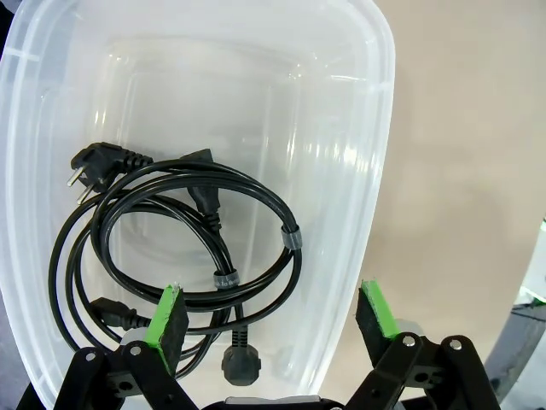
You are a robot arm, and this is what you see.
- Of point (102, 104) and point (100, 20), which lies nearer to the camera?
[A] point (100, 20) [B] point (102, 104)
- [A] point (100, 20)
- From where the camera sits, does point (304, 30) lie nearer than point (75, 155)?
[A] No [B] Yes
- [B] Yes
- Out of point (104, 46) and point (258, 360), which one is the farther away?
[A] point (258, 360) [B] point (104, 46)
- [A] point (258, 360)
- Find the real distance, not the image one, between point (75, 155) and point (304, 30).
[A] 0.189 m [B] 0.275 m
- [A] 0.189 m
